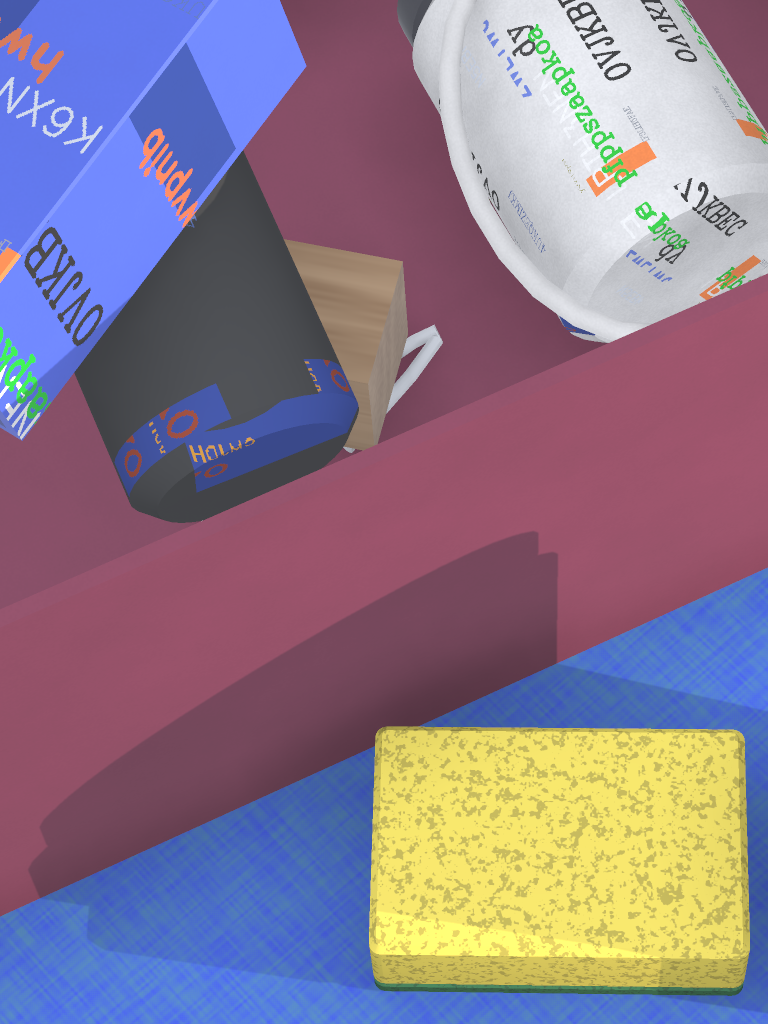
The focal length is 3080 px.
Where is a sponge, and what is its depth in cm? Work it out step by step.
Pixel: (559, 861)
Edges: (371, 859), (747, 862)
Size in the image = √((747 − 371)² + (862 − 859)²) = 376 px
True size ≈ 10.3 cm
Distance = focal length × true size ÷ size in the image = 3080 × 10.3 ÷ 376 = 84.4 cm
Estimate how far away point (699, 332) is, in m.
0.77
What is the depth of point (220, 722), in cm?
84.2
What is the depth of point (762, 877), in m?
0.88
